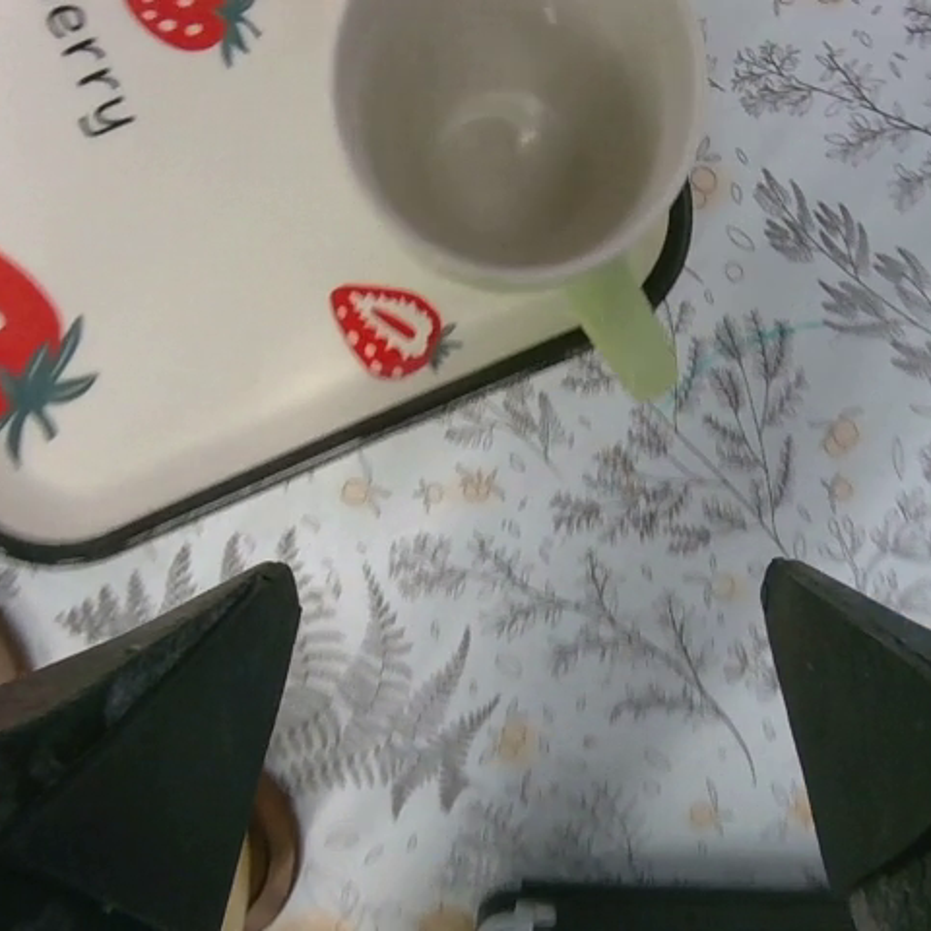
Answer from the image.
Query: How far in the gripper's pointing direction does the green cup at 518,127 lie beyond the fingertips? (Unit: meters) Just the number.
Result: 0.180
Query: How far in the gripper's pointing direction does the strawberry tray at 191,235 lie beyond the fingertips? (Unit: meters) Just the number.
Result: 0.154
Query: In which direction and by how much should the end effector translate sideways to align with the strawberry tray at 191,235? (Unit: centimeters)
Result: 11.2 to the left
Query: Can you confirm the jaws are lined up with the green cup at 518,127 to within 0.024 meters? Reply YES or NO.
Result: YES.
